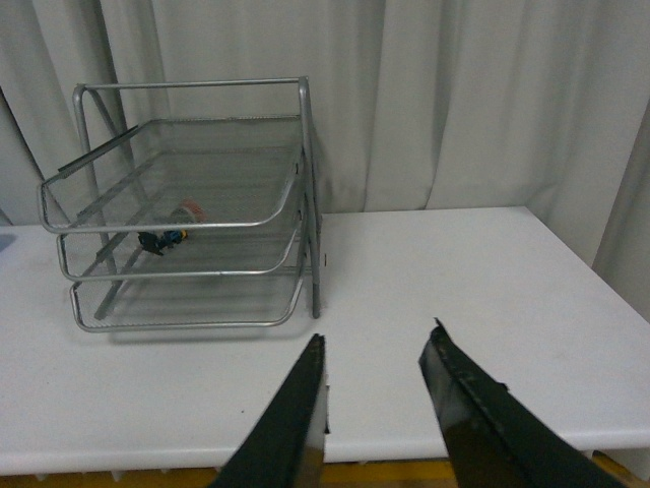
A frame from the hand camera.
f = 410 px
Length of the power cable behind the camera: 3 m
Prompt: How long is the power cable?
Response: 3 m

Prompt: How far from the camera would you say pixel (307, 95) is? Tell me briefly.
Response: Roughly 46.7cm.

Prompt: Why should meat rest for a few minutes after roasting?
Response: Resting helps the meat keep its juices when it is cut.

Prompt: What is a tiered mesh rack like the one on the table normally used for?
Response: Holding papers or small items

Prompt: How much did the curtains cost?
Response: Can't tell from the photo.

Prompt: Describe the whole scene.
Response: A silver metal rack with three mesh tiers stands on the left of a white tabletop, with a small dark, blue and reddish item inside it. Pale curtains hang behind the table. Two dark gripper fingers reach in from the bottom edge, and the right side of the table is empty.

Prompt: I'd like the distance from the camera to the point located at (164, 241). Tell me briefly.
Response: 46.8cm, roughly.

